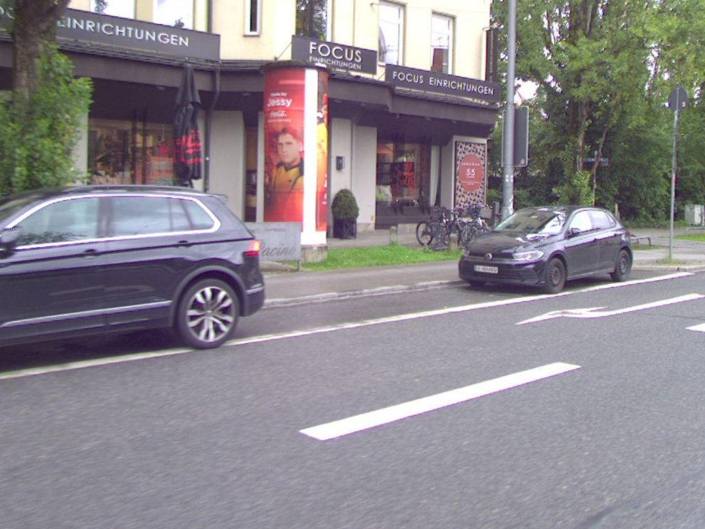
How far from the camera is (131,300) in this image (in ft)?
22.1

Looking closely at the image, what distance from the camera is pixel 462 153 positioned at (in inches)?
1048

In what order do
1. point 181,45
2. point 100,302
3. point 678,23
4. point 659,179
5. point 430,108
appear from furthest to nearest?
point 659,179 → point 430,108 → point 181,45 → point 678,23 → point 100,302

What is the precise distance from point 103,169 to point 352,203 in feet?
28.1

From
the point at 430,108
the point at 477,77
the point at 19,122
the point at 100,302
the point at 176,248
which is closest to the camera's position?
the point at 100,302

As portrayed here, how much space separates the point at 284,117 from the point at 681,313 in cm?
843

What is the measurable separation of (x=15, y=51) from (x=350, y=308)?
6733 millimetres

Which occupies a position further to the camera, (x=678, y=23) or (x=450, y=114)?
(x=450, y=114)

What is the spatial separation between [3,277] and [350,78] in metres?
15.0

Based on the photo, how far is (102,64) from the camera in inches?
654

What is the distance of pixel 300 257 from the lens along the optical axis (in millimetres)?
14855

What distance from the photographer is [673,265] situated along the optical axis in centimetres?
1607

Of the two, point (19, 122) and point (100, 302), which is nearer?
point (100, 302)

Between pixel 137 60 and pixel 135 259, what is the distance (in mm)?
11953

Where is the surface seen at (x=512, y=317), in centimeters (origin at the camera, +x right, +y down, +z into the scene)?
(204, 64, 922)

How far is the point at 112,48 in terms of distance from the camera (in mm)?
17808

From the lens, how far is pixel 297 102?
14629 mm

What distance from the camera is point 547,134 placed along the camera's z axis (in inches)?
1363

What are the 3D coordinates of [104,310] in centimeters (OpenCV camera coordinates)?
(-231, 41, 658)

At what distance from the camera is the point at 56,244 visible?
20.4 ft

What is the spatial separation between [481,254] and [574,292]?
160 centimetres

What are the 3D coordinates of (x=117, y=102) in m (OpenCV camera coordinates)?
(-6.24, -4.09, 18.19)

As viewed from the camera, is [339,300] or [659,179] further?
[659,179]
